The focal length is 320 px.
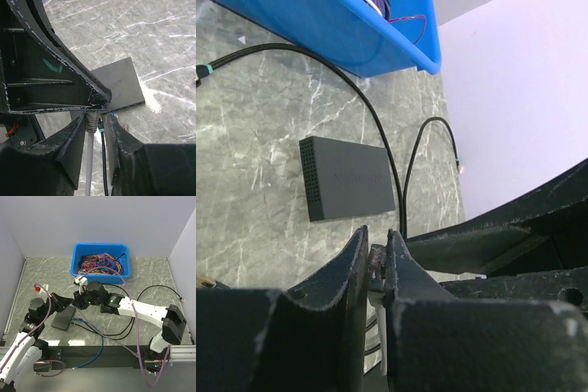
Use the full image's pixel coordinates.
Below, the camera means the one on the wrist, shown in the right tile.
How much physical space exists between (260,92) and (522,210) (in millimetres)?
313

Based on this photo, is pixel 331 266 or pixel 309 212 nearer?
pixel 331 266

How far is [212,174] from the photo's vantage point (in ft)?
0.963

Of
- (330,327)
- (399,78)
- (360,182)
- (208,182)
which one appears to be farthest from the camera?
(399,78)

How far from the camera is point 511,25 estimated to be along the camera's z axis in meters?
0.790

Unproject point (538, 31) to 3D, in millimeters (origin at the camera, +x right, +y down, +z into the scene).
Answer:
(350, -391, 756)

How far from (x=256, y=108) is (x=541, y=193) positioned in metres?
0.306

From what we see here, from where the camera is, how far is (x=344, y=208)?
404mm

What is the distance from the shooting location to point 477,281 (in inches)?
5.53

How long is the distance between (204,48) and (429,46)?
1.030ft

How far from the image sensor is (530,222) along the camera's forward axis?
15.1 cm

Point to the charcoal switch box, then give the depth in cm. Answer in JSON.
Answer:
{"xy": [347, 179], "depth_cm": 41.5}

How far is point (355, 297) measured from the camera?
7.3 cm

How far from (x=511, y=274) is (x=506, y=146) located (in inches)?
26.61

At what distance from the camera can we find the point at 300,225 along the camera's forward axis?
1.214 feet

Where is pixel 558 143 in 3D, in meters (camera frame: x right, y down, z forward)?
(0.388, -0.122, 0.736)

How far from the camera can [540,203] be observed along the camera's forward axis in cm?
15.2
